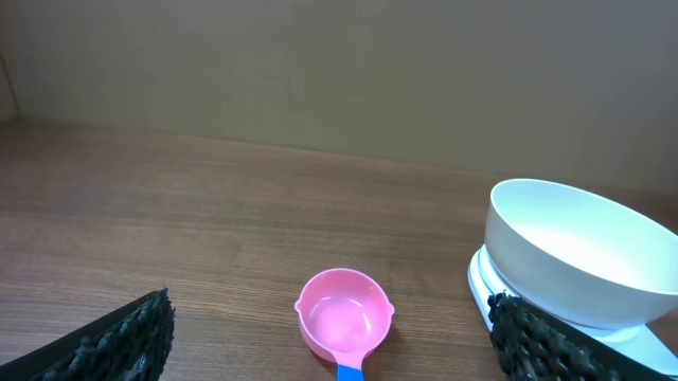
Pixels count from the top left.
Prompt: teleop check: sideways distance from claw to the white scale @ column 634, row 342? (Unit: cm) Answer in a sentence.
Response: To be in line with the white scale, the fingertips should slide 25.4 cm right.

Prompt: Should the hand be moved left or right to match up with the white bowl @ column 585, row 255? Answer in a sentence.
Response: With respect to the fingers, the white bowl is located on the right.

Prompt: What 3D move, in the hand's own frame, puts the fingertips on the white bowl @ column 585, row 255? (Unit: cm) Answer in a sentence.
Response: The hand-frame displacement from the fingertips to the white bowl @ column 585, row 255 is 26.1 cm right, 14.9 cm down and 22.5 cm forward.

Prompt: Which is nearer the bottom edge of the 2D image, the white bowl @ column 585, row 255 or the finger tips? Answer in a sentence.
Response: The finger tips are nearer the bottom of the 2D image than the white bowl @ column 585, row 255.

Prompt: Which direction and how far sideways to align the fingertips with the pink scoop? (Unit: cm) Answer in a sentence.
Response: The left-right offset of the pink scoop with respect to the end effector is 0.5 cm right.

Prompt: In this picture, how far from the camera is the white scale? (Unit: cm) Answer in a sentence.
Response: The white scale appears at a camera distance of 29.3 cm.

